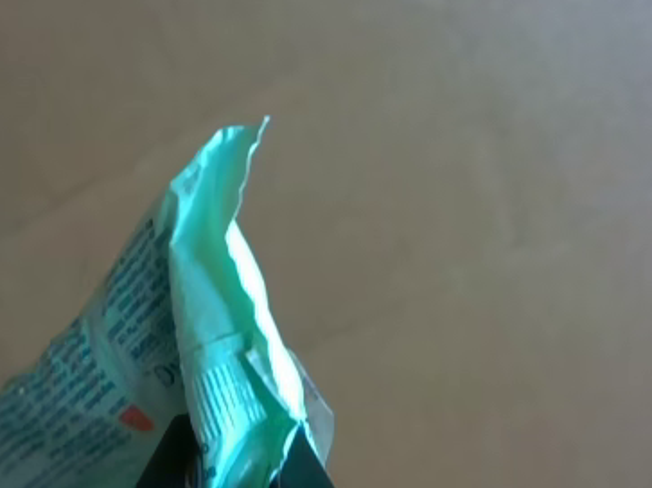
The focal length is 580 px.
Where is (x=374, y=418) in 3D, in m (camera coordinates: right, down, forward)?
(0.028, 0.105, 0.357)

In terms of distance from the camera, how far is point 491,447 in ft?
1.212

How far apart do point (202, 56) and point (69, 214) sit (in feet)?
0.365

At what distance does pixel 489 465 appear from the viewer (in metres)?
0.374

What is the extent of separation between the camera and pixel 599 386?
1.184 feet

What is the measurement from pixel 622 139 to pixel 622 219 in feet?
0.141

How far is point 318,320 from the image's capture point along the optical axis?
0.332 meters

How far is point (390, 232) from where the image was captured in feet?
1.044

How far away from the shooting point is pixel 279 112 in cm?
29.2

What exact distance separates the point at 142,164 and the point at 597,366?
27.9 centimetres

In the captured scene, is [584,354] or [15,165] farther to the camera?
[584,354]

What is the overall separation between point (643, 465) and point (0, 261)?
0.400m

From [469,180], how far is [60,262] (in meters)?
0.226

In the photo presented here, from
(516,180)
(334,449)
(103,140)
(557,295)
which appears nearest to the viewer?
(103,140)

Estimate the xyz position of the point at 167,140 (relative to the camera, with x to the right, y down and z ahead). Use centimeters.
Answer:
(-8.2, -5.3, 29.2)

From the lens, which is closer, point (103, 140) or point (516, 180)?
point (103, 140)

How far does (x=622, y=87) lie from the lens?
1.001 ft

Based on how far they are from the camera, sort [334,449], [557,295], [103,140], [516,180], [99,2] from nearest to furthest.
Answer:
1. [99,2]
2. [103,140]
3. [516,180]
4. [557,295]
5. [334,449]

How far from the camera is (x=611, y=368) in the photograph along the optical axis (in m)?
0.357

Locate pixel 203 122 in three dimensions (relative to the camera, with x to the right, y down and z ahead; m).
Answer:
(-0.062, -0.062, 0.291)

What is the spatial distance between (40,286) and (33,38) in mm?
135

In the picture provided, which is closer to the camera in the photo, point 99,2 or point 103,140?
point 99,2

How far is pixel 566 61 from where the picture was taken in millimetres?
298
